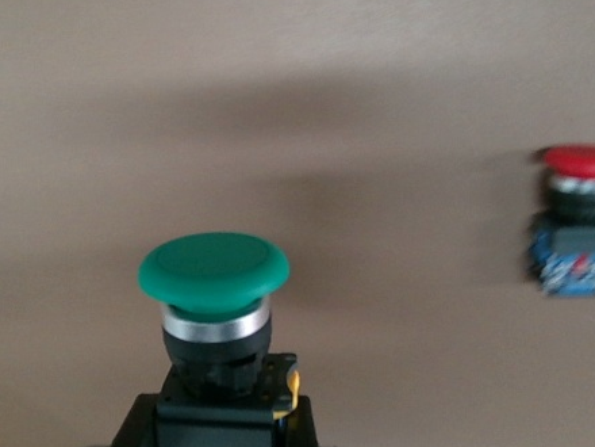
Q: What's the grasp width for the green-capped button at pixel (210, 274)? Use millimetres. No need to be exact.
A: 38
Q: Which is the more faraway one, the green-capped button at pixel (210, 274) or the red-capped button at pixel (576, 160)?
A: red-capped button
